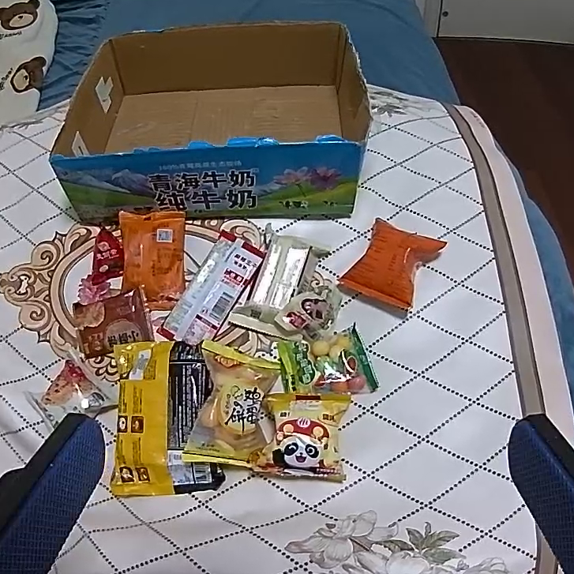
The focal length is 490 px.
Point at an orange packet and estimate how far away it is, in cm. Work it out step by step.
Location: (391, 264)
Edges: (370, 300), (410, 231)
Span in pixels = √((410 - 370)² + (300 - 231)²) = 80 px
Real span ≈ 6.0 cm
Distance from the camera = focal length × real span / span in pixels = 490 × 6.0 / 80 = 36.8 cm
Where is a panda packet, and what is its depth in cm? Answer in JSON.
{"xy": [304, 437], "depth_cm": 28.5}
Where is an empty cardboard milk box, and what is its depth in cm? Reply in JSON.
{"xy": [208, 185], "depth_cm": 35.1}
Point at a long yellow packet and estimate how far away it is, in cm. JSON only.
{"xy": [142, 425], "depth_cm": 30.2}
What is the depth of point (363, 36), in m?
1.124
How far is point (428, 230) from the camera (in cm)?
38.7
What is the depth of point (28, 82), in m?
1.107
